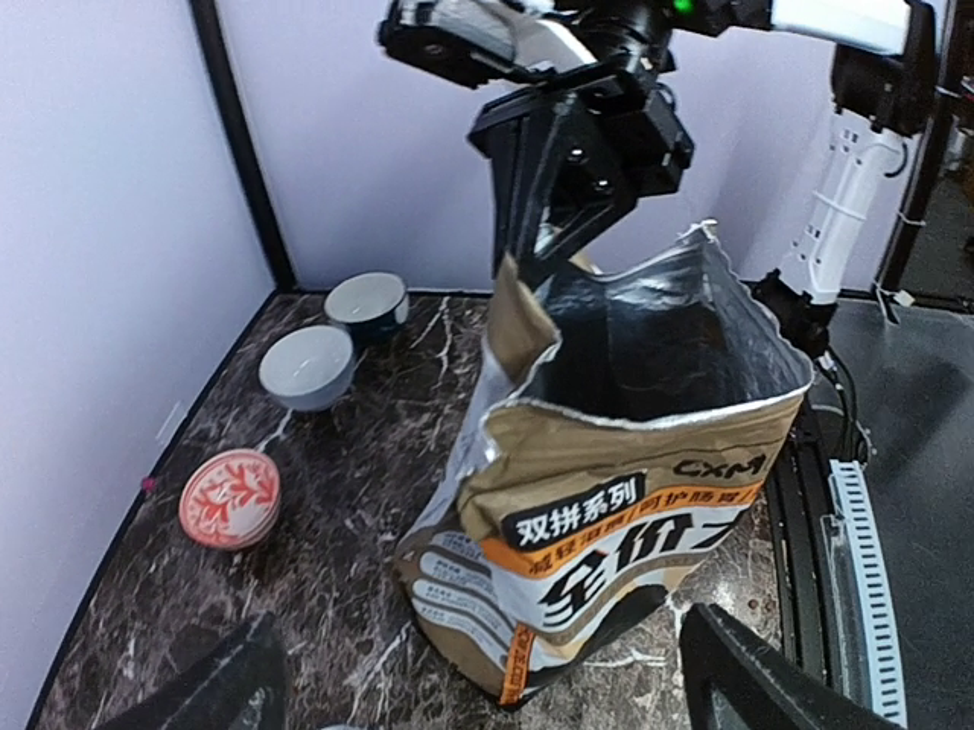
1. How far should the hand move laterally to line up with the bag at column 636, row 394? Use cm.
Right: 8.1 cm.
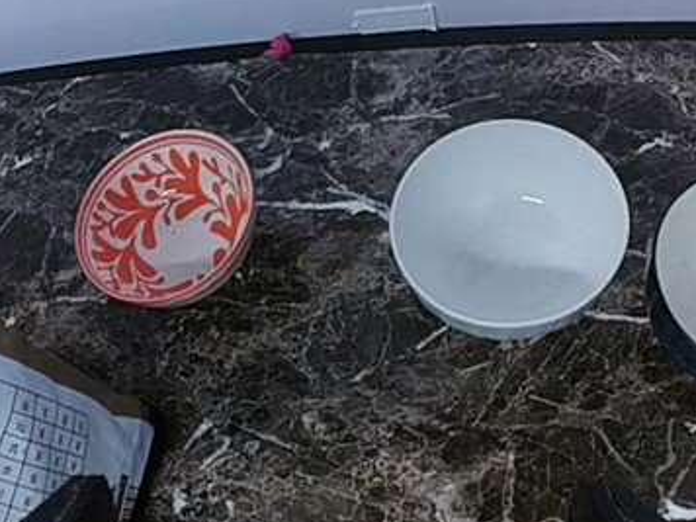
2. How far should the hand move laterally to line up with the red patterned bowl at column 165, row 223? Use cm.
Left: 11.4 cm.
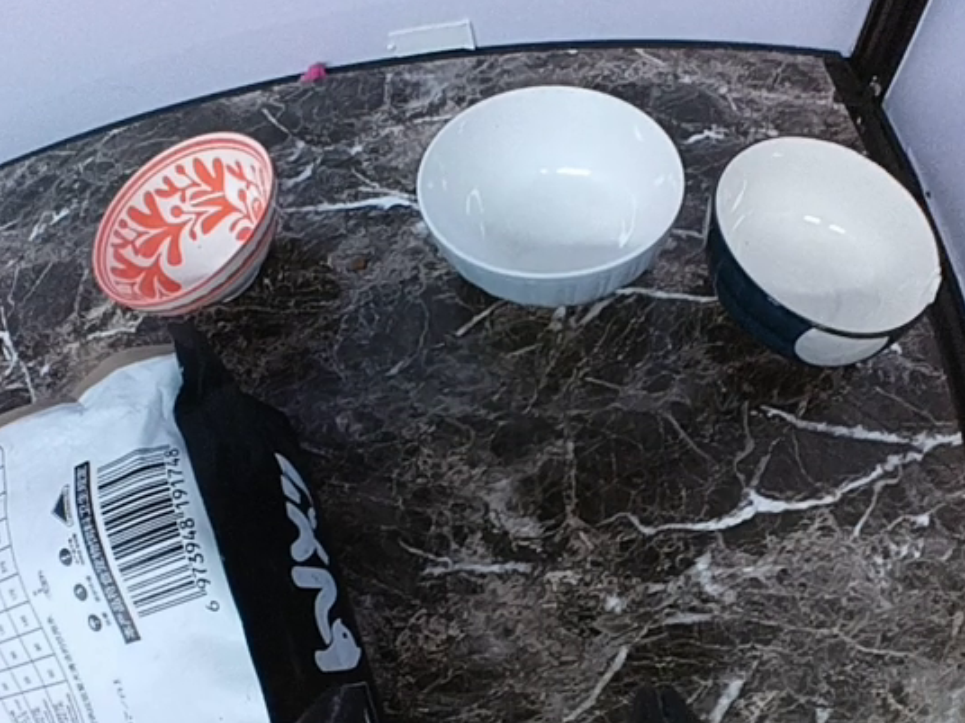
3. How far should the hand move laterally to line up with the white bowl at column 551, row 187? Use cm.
Right: 2.7 cm.
